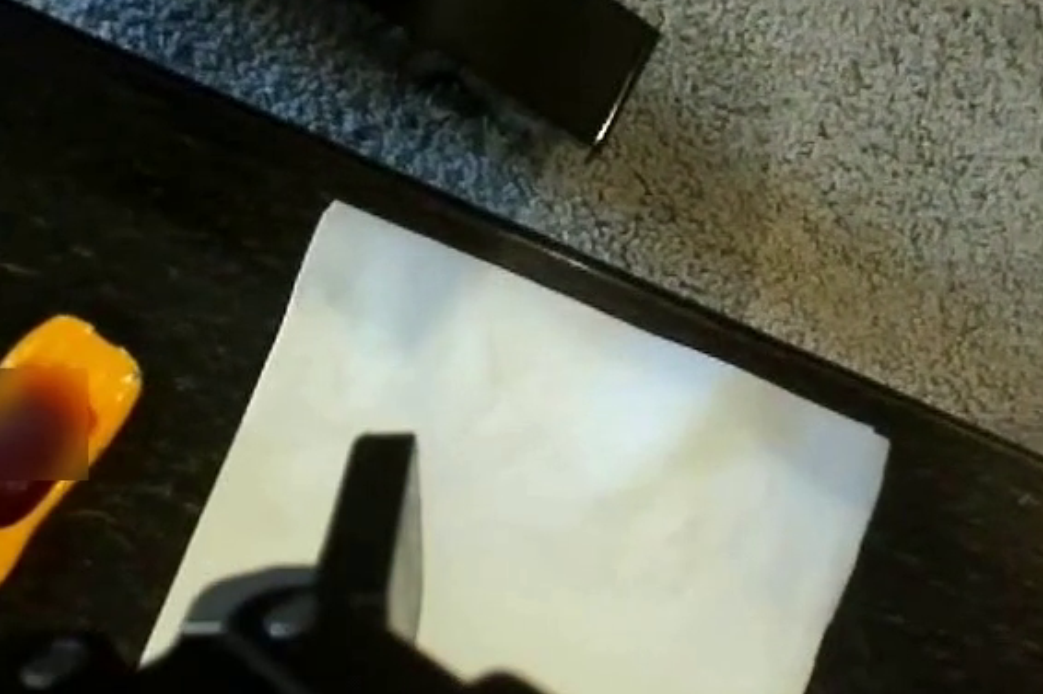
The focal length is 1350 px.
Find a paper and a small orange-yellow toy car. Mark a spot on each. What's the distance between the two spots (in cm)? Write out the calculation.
Paper: at (642, 488), depth ≈ 35.6 cm
Small orange-yellow toy car: at (59, 387), depth ≈ 31.8 cm
Gap across the image ≈ 14.3 cm
Depth gap = 35.6 − 31.8 = 3.8 cm
Distance = √(gap across the image² + depth gap²) = √(14.3² + 3.8²) = 14.8 cm
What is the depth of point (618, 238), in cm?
77.6
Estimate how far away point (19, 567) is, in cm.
32.5
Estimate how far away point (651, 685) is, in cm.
35.5
